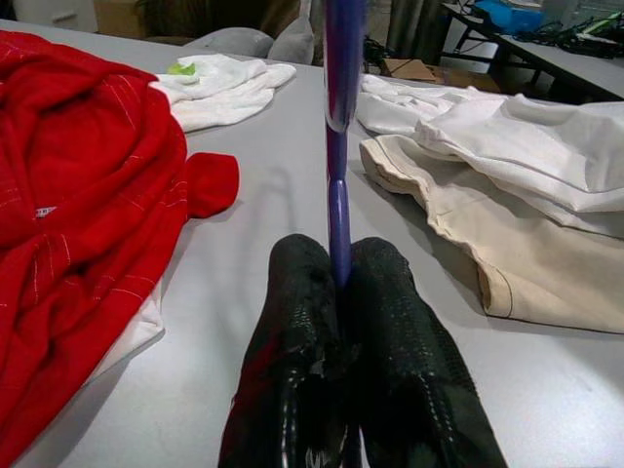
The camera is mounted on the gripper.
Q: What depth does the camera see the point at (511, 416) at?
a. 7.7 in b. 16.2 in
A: a.
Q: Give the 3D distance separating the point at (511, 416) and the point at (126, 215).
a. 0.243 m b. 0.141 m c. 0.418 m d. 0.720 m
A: a.
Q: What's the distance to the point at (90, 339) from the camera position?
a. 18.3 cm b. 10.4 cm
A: a.
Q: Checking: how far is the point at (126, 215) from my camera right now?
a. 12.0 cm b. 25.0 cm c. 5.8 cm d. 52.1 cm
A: b.
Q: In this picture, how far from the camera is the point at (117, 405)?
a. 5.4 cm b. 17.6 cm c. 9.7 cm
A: b.
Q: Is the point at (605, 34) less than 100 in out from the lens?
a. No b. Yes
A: b.
